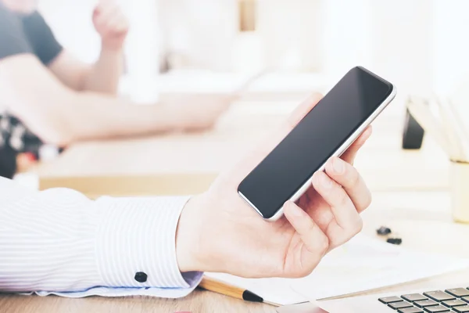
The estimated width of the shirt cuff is 0.079 meters.
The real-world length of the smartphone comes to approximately 0.133 meters.
